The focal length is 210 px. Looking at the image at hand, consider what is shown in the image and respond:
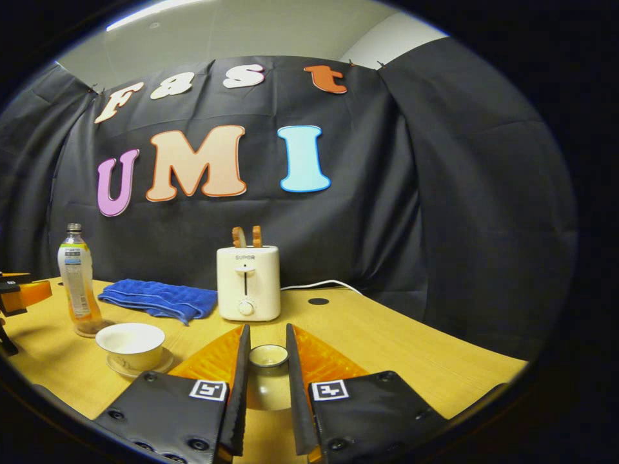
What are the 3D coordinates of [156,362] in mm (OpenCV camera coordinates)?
(-168, 177, 144)

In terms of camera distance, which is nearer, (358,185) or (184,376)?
(184,376)

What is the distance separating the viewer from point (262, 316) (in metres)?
0.377

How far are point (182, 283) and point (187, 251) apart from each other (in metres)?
0.151

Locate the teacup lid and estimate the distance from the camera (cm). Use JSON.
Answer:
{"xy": [268, 377], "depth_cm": 8.7}

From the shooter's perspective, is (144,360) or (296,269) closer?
(144,360)

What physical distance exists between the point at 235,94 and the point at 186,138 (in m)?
0.320

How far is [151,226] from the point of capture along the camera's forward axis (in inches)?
24.04

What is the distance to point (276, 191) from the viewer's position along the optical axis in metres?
0.690

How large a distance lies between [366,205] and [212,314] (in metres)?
0.608

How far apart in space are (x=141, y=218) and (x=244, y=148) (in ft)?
1.663

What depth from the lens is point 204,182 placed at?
0.639 m

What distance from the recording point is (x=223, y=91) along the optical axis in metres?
0.660

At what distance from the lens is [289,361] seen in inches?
3.52

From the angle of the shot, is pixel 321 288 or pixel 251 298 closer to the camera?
pixel 251 298

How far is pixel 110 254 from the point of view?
0.565 meters

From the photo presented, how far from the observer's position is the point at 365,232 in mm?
708

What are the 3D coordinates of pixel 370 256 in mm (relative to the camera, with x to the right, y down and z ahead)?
(216, 96, 697)
